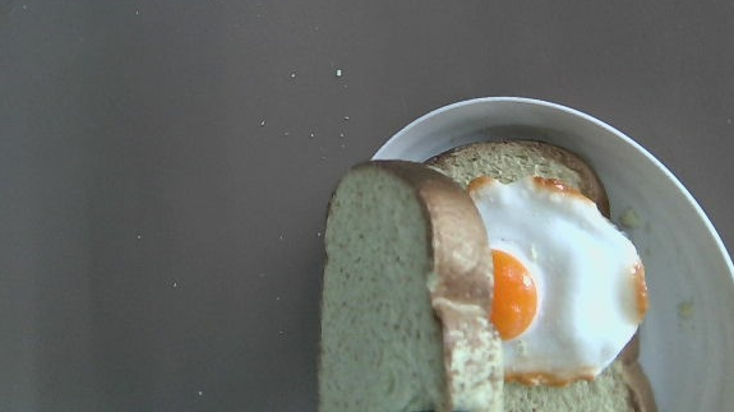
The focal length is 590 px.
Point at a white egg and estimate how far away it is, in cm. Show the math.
Position in the image: (586, 269)
Endpoints: (546, 179), (585, 378)
Size in pixels = sqrt((585 - 546)**2 + (378 - 179)**2) = 203 px
Actual size ~ 8.1 cm
Distance = focal length * actual size / size in pixels = 590 * 8.1 / 203 = 23.5 cm
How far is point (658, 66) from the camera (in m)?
0.25
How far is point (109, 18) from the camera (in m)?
0.54
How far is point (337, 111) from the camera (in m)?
0.36
